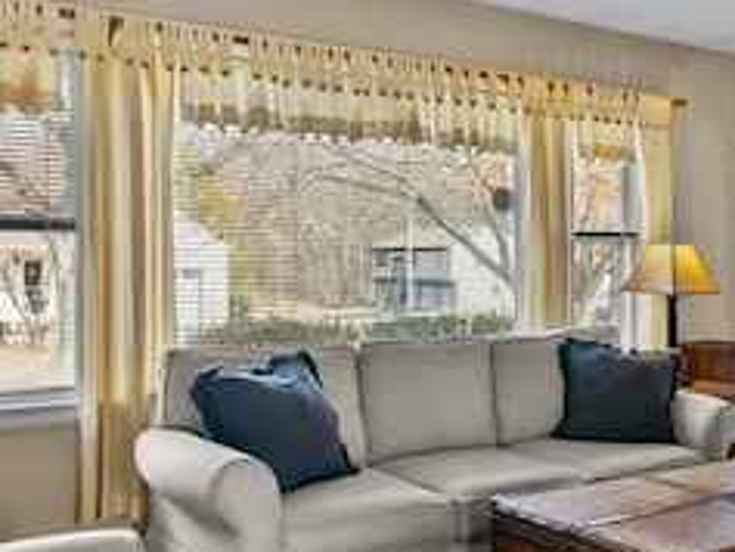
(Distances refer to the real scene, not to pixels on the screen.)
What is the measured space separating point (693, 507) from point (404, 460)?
128 centimetres

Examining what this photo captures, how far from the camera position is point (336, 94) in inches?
170

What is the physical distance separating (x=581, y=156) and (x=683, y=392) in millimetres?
1415

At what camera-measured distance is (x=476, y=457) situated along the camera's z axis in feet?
12.4

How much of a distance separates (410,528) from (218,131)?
1.84 m

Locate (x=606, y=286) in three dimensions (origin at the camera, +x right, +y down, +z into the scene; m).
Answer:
(1.28, 0.06, 5.11)

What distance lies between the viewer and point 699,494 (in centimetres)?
294

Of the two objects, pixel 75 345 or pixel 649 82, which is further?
pixel 649 82

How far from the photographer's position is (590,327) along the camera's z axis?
185 inches

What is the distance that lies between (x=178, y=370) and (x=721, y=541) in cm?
202

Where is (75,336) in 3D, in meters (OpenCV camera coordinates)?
(-1.04, 0.22, 3.90)

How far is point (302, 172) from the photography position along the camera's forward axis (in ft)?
14.3

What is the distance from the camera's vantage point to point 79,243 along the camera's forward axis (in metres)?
3.91

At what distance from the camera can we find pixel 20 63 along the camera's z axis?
373 cm

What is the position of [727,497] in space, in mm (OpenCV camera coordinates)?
(1104, 682, 2879)

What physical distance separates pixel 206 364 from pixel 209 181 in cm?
83

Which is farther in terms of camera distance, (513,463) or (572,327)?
(572,327)

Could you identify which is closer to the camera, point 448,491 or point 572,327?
point 448,491

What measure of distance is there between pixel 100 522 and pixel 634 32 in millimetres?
3476

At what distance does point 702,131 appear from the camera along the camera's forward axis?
542 centimetres

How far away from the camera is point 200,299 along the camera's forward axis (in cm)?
413

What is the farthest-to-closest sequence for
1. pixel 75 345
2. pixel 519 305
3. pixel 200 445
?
pixel 519 305
pixel 75 345
pixel 200 445

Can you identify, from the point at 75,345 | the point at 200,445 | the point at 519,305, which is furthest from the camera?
the point at 519,305
